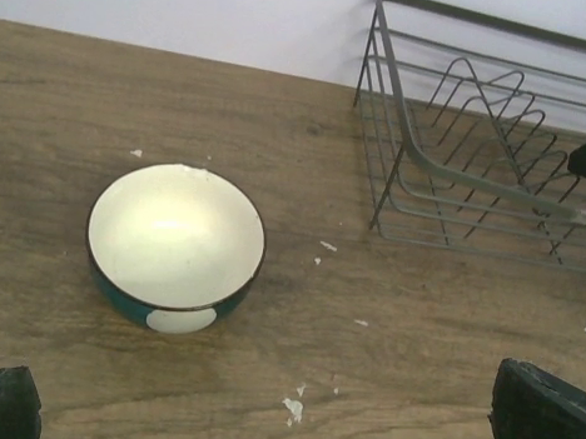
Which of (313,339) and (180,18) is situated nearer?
(313,339)

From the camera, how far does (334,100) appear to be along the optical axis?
1.790 ft

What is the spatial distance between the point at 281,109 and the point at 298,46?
0.076m

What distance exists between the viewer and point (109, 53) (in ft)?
1.633

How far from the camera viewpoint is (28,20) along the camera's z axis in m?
0.491

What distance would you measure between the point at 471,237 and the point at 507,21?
0.763ft

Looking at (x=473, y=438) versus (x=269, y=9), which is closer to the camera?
(x=473, y=438)

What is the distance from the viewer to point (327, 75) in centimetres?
55.9

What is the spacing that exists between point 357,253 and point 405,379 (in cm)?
10.9

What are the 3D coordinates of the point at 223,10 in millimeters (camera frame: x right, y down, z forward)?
(-71, -213, 493)

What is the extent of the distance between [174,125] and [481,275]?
1.009 ft

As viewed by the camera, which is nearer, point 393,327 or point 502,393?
point 502,393

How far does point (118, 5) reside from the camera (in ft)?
1.585

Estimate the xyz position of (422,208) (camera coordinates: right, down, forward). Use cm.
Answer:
(12.2, -1.1, 47.2)

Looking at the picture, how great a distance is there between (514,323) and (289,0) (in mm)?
363

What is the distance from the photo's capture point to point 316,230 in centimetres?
41.8

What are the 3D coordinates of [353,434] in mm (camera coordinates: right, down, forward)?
(39, 138, 318)

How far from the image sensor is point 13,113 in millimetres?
412

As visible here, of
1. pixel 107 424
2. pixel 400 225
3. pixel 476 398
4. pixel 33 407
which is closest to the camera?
pixel 33 407

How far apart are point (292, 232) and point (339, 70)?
0.234 metres

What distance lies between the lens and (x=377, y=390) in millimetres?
342

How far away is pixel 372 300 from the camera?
388 millimetres

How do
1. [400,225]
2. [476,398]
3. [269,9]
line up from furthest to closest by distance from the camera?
[269,9], [400,225], [476,398]
